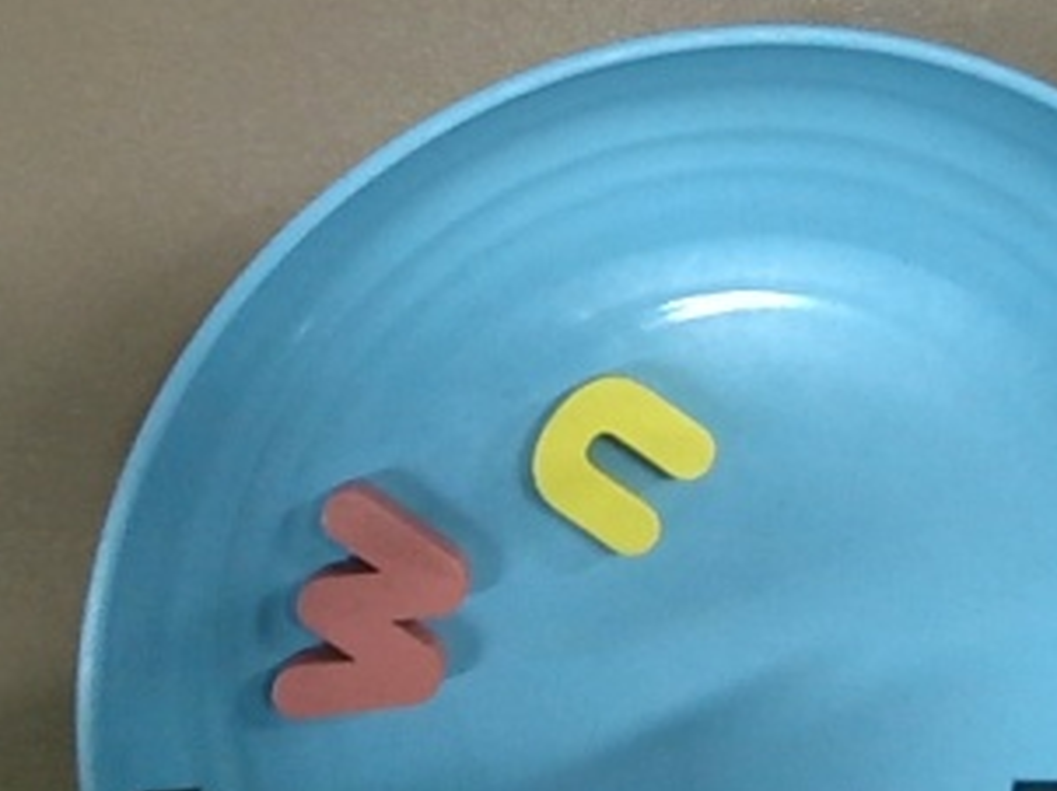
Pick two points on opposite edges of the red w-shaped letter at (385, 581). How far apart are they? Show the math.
True span ≈ 3.1 cm
Edges: (349, 711), (406, 512)
Apparent span = √((406 - 349)² + (711 - 512)²) = 207 px
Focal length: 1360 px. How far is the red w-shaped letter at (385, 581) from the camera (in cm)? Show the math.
Distance from the camera = focal length × true span / apparent span = 1360 × 3.1 / 207 = 20.4 cm
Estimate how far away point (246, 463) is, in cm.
19.5
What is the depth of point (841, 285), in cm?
21.5
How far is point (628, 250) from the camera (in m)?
0.209
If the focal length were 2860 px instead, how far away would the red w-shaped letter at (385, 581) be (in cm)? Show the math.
Distance from the camera = focal length × true span / apparent span = 2860 × 3.1 / 207 = 42.8 cm
